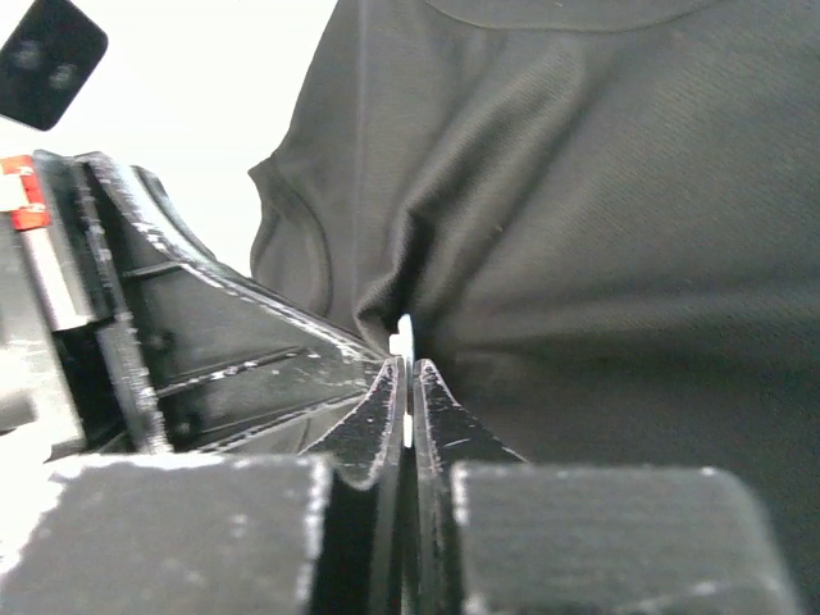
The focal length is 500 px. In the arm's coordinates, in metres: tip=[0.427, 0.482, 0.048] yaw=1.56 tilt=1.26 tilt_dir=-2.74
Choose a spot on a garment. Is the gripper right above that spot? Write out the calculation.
Garment: at (573, 182)
Where the gripper would land: (462, 370)
Gap right in the image ~ 0.048 m
Gap up in the image ~ 0.047 m
Image right, in the arm's axes = (cos(yaw), sin(yaw)) = (cos(1.56), sin(1.56)) = (0.011, 1.000)
Image up, in the arm's axes = (-sin(yaw), cos(yaw)) = (-1.000, 0.011)
Move = gap right * image right + gap up * image up = 0.048 * (0.011, 1.000) + 0.047 * (-1.000, 0.011) = (-0.046, 0.049) m
New position = tip + move = (0.427, 0.482) + (-0.046, 0.049) = (0.381, 0.531) m
Length of the move = sqrt((-0.046)**2 + 0.049**2) = 0.067 m
Lined up (within 0.02 m)? 0.067 >= 0.02, so no
